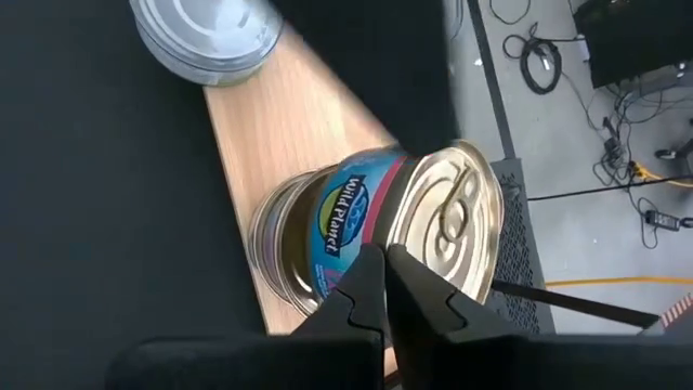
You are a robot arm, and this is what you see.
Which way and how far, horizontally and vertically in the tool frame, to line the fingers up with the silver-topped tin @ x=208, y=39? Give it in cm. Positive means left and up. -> (+9.0, +6.9)
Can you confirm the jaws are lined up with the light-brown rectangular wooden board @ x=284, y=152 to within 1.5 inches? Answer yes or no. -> no
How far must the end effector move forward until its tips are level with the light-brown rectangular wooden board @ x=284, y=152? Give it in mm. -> 145
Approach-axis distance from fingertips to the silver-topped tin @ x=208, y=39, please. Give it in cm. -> 11.8
